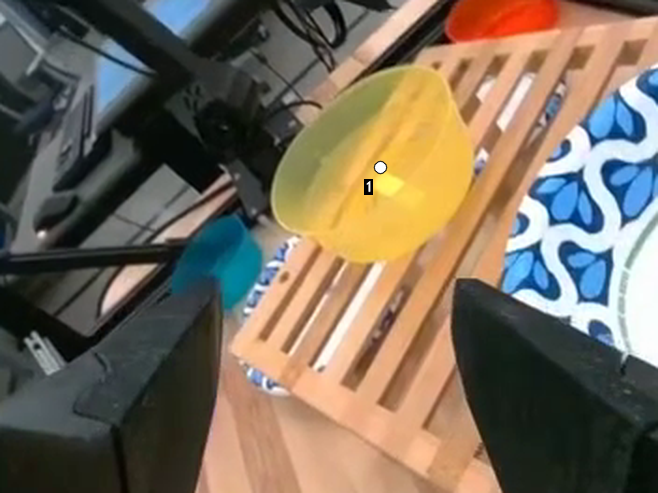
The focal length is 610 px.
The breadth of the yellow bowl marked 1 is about 102 mm.
